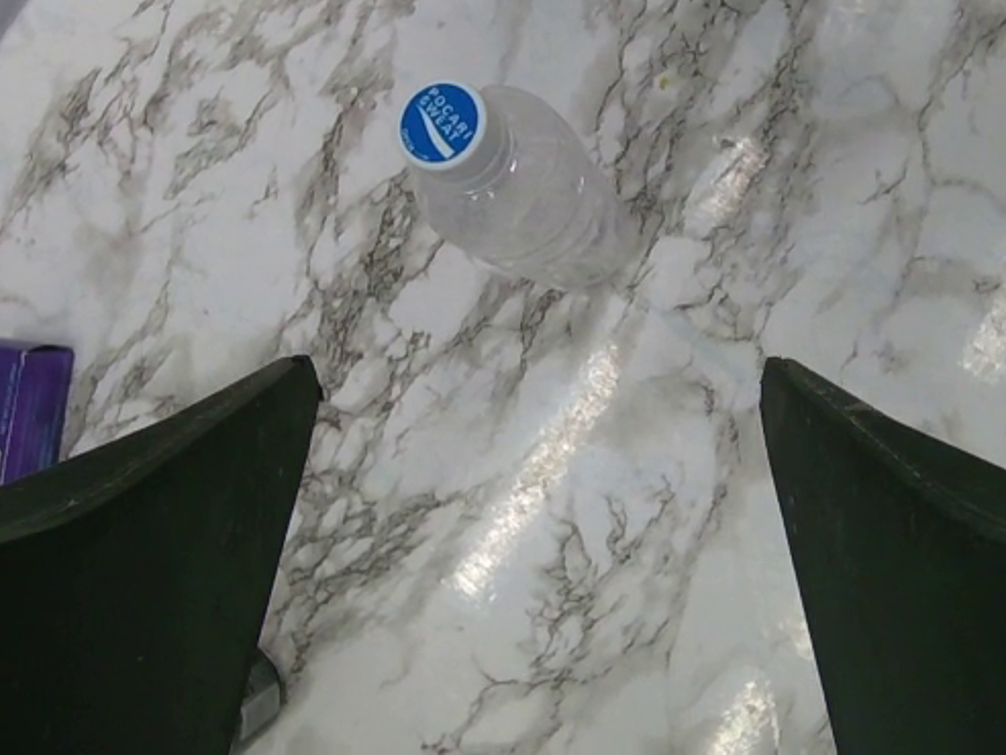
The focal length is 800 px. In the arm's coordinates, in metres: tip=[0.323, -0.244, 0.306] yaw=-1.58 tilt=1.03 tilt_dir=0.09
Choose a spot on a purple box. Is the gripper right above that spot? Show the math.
Purple box: at (7, 392)
Spot straight below the gripper: (646, 384)
Gap right in the image ≈ -0.360 m
Gap up in the image ≈ -0.004 m
Image right, in the arm's axes = (cos(yaw), sin(yaw)) = (cos(-1.58), sin(-1.58)) = (-0.009, -1.000)
Image up, in the arm's axes = (-sin(yaw), cos(yaw)) = (1.000, -0.009)
Move = gap right × image right + gap up × image up = -0.360 × (-0.009, -1.000) + (-0.004) × (1.000, -0.009) = (-0.001, 0.360) m
Target = tip + move = (0.323, -0.244) + (-0.001, 0.360) = (0.322, 0.116) m
Distance to move = √((-0.001)² + 0.360²) = 0.360 m
Lined up (within 0.02 m)? 0.360 ≥ 0.02, so no
